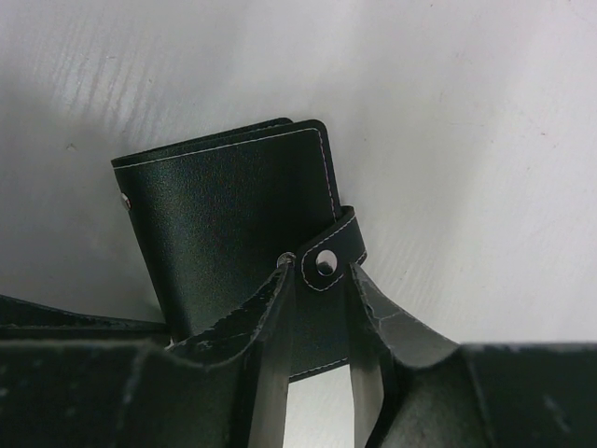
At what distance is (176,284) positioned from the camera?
160 millimetres

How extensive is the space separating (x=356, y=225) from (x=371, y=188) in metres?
0.024

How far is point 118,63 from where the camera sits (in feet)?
0.505

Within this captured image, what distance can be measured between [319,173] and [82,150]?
9.1 centimetres

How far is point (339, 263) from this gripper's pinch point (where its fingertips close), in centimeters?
1.6

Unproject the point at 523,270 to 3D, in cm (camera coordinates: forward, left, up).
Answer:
(20.1, -11.7, -2.4)

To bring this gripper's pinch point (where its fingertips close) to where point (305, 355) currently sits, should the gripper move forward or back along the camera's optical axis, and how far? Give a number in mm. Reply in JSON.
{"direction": "forward", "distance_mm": 19}

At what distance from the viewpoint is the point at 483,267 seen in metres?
0.197

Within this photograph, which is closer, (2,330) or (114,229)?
(2,330)

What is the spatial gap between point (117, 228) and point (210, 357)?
0.375 ft

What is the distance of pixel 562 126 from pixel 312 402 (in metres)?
0.182

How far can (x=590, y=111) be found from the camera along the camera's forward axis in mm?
189

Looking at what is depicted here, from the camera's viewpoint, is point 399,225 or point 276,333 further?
point 399,225

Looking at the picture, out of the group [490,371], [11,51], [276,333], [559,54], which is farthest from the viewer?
[559,54]

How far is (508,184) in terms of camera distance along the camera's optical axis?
0.622 ft

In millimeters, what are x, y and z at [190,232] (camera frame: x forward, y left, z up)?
(156, 40, -3)

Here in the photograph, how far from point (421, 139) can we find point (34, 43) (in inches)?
6.07

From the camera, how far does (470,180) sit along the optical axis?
186mm

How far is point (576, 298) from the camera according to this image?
0.210 meters

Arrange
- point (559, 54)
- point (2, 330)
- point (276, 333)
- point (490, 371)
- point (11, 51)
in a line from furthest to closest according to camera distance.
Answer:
point (559, 54)
point (11, 51)
point (2, 330)
point (276, 333)
point (490, 371)

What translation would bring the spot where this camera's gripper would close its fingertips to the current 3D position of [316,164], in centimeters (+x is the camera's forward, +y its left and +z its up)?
(0.8, 0.0, 4.0)

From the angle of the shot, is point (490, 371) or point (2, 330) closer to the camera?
point (490, 371)

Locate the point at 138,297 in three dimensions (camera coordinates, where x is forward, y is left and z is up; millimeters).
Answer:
(173, 67, -31)

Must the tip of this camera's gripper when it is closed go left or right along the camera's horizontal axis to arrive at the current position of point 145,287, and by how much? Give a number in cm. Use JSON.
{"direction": "left", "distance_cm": 7.2}

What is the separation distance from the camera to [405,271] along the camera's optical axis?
0.623 feet

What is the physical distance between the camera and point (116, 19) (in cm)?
15.1

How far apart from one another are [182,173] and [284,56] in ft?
0.204
